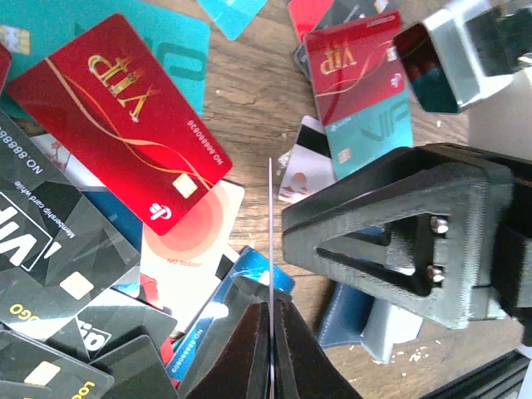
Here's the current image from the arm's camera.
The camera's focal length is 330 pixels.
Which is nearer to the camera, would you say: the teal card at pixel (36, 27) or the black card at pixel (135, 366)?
teal card
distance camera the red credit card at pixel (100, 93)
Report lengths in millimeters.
134
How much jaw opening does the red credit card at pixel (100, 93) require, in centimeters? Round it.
5
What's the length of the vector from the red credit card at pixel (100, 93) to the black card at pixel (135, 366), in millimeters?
133
